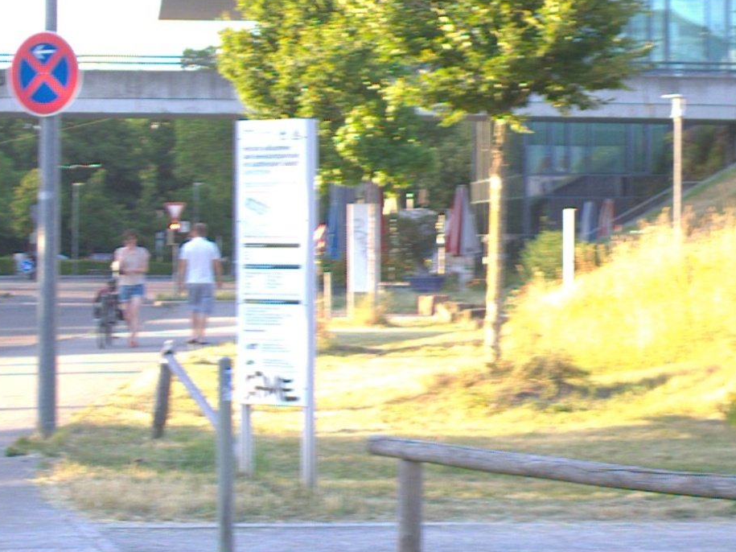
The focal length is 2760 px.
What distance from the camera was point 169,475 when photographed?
17088mm

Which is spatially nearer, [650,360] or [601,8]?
[601,8]

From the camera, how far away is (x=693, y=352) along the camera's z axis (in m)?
26.7

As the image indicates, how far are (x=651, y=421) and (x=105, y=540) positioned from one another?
921 cm

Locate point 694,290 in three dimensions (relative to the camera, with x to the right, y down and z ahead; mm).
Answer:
(3575, 153, 30149)

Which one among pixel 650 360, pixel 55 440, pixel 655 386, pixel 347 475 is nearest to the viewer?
pixel 347 475

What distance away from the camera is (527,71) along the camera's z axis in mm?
23258

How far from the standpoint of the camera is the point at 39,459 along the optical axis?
735 inches

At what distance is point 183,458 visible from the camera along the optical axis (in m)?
19.0

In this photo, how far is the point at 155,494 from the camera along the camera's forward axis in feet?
51.8

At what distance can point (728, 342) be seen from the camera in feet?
86.2

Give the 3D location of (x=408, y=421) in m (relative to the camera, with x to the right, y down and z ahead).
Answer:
(0.34, 1.22, 23.41)

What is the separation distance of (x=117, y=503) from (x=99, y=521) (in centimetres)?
32

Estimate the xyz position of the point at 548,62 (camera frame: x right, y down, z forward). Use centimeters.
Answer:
(155, -181, 2352)

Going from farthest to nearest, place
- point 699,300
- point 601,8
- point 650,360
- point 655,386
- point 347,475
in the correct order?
point 699,300
point 650,360
point 655,386
point 601,8
point 347,475

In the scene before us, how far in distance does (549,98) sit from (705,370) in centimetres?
354

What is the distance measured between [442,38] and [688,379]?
3.75 metres

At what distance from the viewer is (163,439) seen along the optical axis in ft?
68.7

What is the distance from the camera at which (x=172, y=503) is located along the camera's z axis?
49.4ft

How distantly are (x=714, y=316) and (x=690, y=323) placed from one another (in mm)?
2085

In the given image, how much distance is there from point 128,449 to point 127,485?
10.2ft

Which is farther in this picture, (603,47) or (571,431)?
(603,47)

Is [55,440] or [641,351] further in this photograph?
[641,351]
